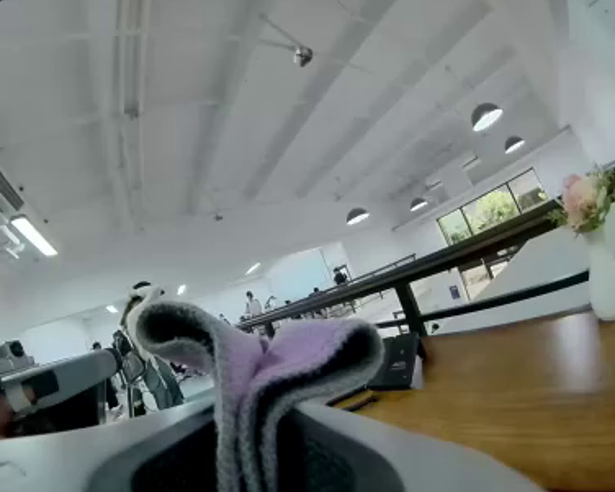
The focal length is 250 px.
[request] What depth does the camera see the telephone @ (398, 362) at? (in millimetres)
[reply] In camera coordinates, the telephone @ (398, 362) has a depth of 790 mm.
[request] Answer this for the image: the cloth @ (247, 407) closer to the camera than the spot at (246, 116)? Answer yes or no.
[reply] Yes.
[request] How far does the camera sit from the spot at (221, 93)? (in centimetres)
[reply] In camera coordinates, the spot at (221, 93) has a depth of 318.8 cm.
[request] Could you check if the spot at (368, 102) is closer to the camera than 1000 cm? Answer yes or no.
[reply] Yes.
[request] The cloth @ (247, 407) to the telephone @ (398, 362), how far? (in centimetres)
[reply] The Euclidean distance from the cloth @ (247, 407) to the telephone @ (398, 362) measures 85.9 cm.
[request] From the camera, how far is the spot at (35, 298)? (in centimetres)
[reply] The estimated depth of the spot at (35, 298) from the camera is 324.0 cm.
